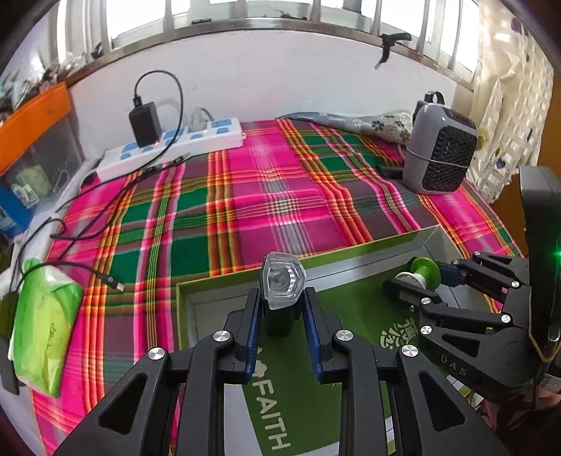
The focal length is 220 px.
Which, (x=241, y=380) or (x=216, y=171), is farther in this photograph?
(x=216, y=171)

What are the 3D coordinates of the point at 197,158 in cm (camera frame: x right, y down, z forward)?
(-12.1, -11.8, 28.7)

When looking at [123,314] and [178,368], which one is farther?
[123,314]

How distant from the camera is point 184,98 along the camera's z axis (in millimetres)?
324

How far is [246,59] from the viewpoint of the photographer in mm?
292

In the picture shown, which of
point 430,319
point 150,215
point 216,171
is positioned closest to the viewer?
point 430,319

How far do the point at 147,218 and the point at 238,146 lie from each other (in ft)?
0.572

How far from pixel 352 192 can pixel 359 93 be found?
311 mm

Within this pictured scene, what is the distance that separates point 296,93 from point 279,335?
1.391 feet

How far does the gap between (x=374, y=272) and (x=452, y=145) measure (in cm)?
19.5

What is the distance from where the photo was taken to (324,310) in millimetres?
95

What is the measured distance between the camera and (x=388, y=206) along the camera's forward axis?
23.7 cm

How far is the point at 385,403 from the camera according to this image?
10.7 cm

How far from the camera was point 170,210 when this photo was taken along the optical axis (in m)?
0.218

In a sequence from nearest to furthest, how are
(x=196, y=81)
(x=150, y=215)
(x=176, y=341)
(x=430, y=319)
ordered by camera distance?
(x=430, y=319), (x=176, y=341), (x=150, y=215), (x=196, y=81)

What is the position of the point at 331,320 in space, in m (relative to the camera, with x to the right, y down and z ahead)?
(0.023, 0.036, 0.088)

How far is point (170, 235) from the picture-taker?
0.194 m

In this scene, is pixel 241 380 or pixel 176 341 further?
pixel 176 341

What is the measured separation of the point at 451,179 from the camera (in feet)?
0.737

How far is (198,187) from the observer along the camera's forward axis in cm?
24.2

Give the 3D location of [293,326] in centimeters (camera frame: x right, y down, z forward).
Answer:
(1.0, 6.4, 14.8)

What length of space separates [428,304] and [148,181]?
13.24 inches

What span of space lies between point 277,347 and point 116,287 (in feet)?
0.486
